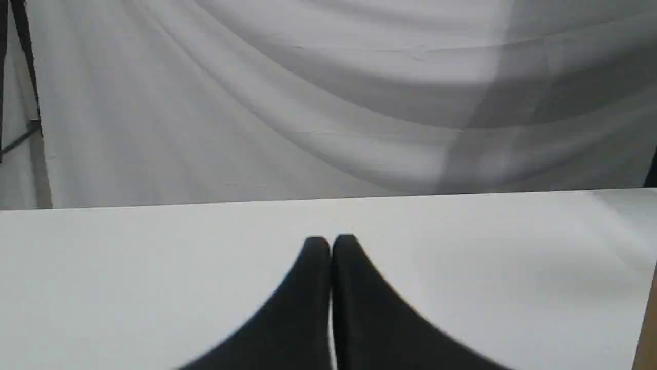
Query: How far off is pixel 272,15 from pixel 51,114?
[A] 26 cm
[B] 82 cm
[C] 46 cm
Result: [B]
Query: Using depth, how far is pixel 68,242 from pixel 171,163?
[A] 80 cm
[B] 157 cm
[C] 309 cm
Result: [A]
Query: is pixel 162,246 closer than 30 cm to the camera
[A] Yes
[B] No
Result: [B]
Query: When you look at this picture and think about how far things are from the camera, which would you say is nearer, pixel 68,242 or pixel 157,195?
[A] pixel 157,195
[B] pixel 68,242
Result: [B]
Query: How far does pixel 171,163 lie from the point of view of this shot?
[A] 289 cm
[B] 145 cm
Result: [B]
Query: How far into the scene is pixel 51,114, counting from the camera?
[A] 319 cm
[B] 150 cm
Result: [B]
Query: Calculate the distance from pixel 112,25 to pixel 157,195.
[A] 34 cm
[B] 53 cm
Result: [B]
